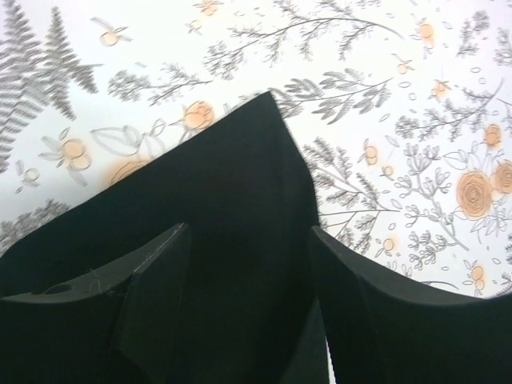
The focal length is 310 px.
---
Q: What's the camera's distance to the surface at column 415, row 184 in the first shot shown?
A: Looks like 24.0 cm.
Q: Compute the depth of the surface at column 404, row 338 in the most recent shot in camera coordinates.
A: Roughly 5.6 cm from the viewpoint.
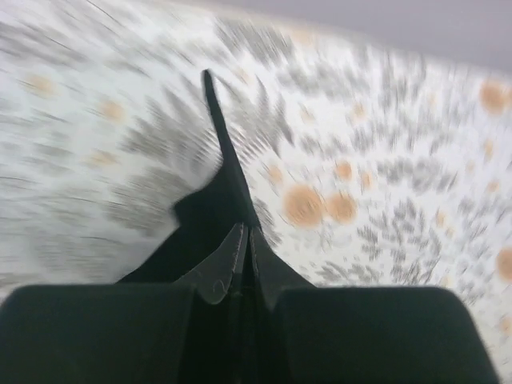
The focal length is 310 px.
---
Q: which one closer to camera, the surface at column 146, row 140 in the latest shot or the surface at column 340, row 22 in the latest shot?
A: The surface at column 146, row 140 in the latest shot sits closer.
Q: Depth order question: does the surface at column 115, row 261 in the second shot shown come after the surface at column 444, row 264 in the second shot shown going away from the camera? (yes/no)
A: no
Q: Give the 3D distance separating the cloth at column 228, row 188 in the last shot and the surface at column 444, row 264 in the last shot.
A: Just about 24.5 cm.
